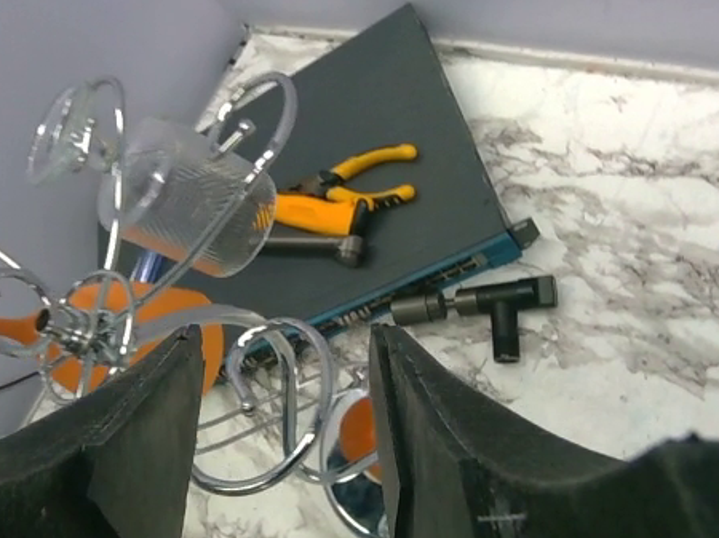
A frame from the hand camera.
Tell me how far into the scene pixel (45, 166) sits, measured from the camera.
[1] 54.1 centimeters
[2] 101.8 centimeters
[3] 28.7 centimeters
3
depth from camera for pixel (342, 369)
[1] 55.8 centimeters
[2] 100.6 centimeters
1
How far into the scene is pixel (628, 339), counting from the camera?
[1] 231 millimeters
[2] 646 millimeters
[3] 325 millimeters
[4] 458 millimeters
4
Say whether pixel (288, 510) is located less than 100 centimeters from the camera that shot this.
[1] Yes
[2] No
1
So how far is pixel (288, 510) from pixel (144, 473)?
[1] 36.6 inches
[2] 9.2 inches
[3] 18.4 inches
3
